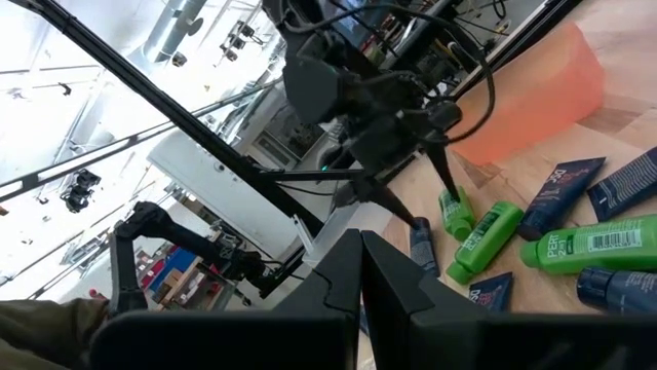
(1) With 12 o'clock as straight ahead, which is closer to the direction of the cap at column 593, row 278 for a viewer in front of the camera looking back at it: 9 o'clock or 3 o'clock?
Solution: 9 o'clock
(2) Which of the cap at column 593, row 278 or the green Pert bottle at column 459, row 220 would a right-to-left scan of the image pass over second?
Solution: the green Pert bottle
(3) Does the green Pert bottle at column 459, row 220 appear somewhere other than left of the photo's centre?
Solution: yes
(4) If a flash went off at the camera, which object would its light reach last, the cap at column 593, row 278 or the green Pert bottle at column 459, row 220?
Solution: the green Pert bottle
